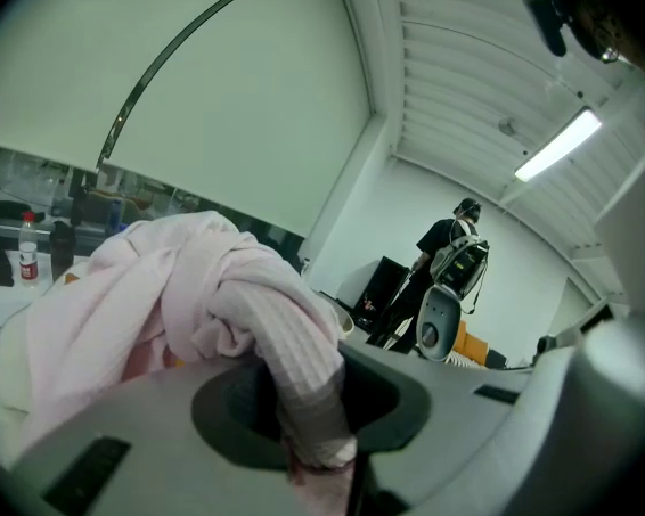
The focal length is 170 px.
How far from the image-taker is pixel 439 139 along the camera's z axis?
188.7 cm

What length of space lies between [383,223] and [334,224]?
3.705ft

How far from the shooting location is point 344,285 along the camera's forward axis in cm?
266.4

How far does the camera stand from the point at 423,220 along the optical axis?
2.406 metres

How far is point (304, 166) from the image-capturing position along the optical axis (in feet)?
3.947

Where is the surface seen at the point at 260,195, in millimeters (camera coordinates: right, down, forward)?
(-377, -386, 978)

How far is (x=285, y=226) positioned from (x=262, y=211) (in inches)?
12.90

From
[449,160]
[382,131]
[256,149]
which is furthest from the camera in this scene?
[449,160]

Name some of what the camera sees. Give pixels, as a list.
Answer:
- cloth (164,296)

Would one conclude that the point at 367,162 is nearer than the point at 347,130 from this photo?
No

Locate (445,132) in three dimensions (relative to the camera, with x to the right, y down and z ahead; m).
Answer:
(1.633, -1.635, 1.710)

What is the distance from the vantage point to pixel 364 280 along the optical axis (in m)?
2.597

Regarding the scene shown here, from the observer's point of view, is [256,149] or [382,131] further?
[382,131]

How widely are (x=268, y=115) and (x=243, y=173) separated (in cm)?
34.0

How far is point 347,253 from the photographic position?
8.738ft

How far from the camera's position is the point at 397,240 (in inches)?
98.21

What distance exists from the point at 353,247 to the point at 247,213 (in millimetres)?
1924

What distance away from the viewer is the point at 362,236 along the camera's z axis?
2617 mm
